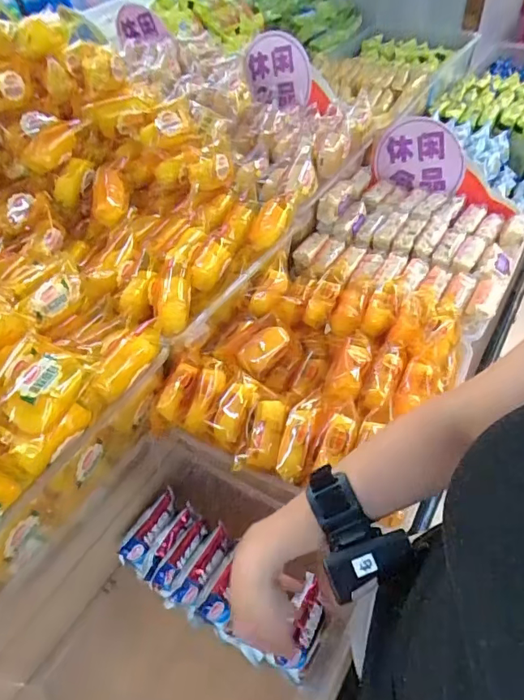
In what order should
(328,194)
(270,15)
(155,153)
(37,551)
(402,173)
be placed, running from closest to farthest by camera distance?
(37,551) → (155,153) → (328,194) → (402,173) → (270,15)

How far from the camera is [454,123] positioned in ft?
3.653

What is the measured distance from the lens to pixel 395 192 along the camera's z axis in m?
0.884

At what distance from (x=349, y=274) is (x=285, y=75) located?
1.436 feet

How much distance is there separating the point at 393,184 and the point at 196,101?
1.272ft

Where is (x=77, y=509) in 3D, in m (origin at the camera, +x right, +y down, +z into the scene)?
(-0.203, 0.175, 0.526)

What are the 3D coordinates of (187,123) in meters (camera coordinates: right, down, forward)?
(-0.108, -0.331, 0.698)

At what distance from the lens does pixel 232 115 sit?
80.3 cm

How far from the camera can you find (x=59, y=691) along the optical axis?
1.739ft

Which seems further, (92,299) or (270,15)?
(270,15)

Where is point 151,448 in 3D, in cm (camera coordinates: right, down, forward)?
(-12.9, 11.5, 55.8)

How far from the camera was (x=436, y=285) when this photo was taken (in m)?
0.692

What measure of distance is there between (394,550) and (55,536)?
0.361m

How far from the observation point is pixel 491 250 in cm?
73.9

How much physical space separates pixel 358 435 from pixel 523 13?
2036mm

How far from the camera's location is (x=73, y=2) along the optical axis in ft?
7.565

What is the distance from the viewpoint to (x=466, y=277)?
0.698 metres

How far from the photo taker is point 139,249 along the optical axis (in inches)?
24.94

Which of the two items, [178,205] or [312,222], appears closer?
[178,205]

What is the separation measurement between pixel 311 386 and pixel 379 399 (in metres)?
0.105

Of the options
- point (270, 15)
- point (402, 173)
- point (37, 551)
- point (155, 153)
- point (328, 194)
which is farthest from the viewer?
point (270, 15)

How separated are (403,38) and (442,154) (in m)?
0.992

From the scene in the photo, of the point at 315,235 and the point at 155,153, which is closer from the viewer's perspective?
the point at 155,153
